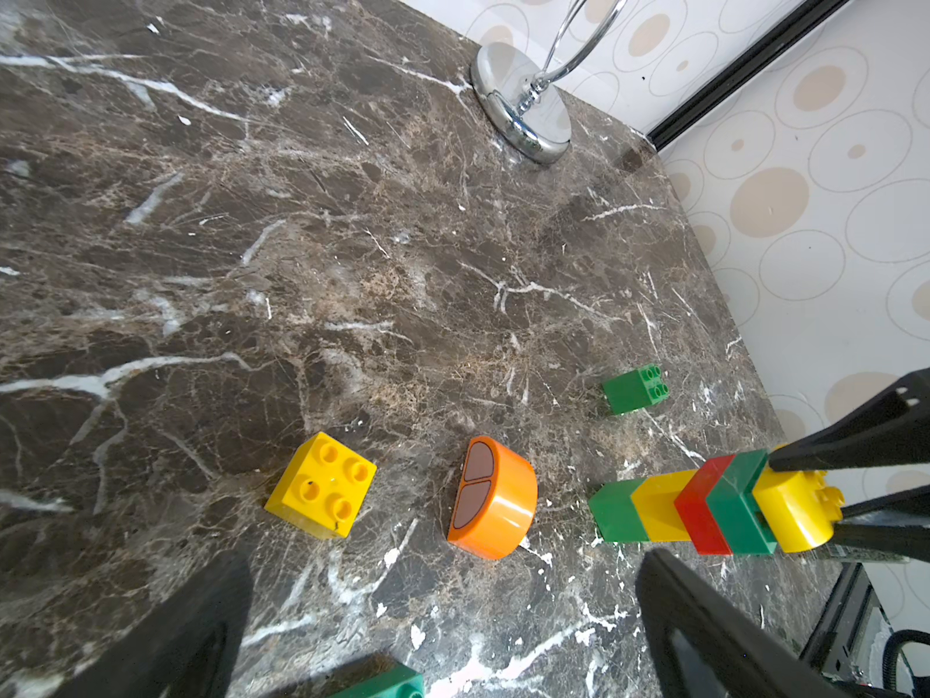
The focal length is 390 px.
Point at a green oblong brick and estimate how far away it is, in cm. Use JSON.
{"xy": [732, 504], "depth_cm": 21.8}
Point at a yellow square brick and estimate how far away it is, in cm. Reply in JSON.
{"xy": [324, 484], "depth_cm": 16.7}
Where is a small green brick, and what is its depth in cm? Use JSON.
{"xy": [638, 389], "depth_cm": 34.7}
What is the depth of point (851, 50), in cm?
57.5
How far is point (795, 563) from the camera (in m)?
0.47
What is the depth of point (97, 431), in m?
0.16
